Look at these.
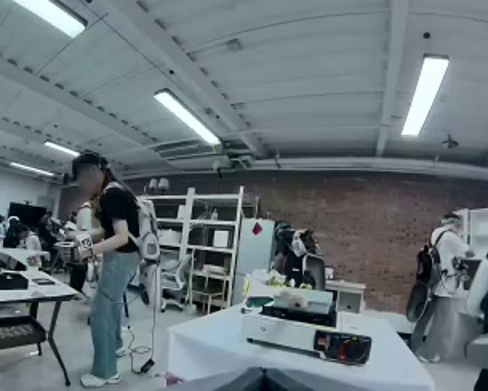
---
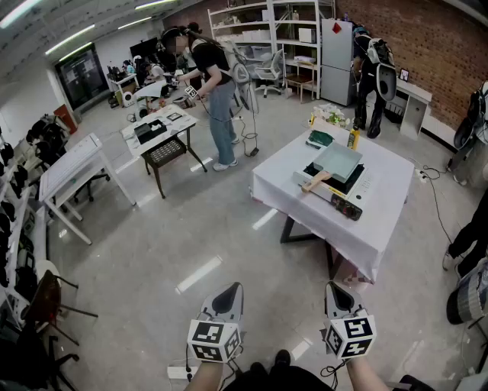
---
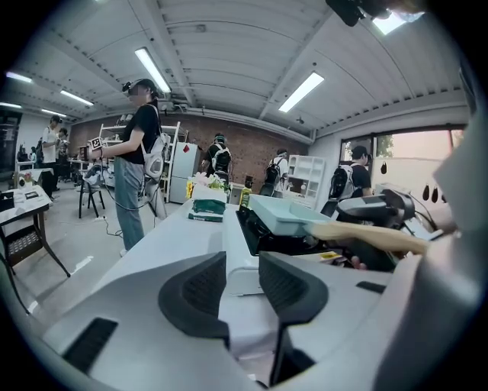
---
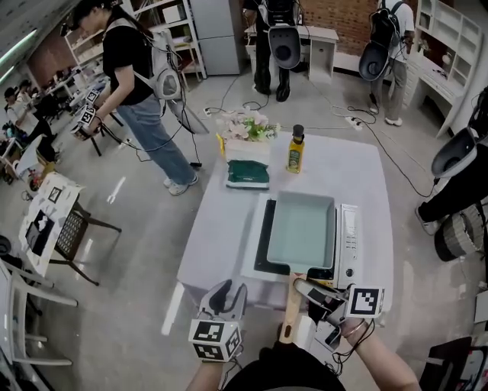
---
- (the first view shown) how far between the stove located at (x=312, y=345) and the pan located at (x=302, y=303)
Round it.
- roughly 0.1 m
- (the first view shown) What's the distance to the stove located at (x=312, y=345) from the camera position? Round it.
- roughly 0.5 m
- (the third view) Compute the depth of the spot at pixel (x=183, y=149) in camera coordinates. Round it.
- roughly 2.5 m
